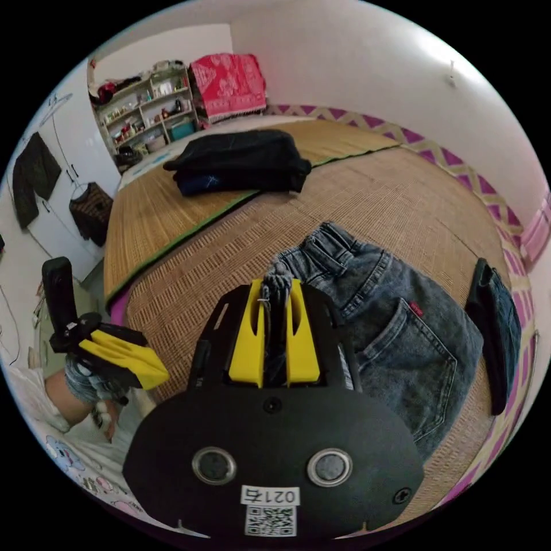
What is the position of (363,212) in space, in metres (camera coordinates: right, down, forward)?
(0.218, -0.166, 0.351)

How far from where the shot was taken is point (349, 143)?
68.0 centimetres

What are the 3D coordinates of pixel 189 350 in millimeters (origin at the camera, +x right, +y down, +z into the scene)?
(-129, 106, 209)

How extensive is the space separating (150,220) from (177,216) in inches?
4.40

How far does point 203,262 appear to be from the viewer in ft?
0.951

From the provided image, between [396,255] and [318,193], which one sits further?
[318,193]

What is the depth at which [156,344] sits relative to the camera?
21.1 centimetres

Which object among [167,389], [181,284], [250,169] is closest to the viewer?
[167,389]

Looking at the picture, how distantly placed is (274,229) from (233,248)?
0.093m

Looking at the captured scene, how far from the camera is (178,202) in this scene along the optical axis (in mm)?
421

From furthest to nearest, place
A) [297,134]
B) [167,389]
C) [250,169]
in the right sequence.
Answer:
1. [297,134]
2. [250,169]
3. [167,389]

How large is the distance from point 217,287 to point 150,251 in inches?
8.95

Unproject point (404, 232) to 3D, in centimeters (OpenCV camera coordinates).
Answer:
(31.6, -11.4, 31.5)

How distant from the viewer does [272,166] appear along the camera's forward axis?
0.362 meters

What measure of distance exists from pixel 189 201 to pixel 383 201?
22.50 inches

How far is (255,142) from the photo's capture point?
367 mm

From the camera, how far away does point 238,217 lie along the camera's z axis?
1.157 feet

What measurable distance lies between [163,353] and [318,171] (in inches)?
24.78

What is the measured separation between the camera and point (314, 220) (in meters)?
0.338

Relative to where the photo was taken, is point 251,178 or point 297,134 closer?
point 251,178

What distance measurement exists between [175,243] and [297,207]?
29.3 centimetres

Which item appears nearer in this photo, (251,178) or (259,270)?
(259,270)

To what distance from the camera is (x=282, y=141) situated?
35.7 cm
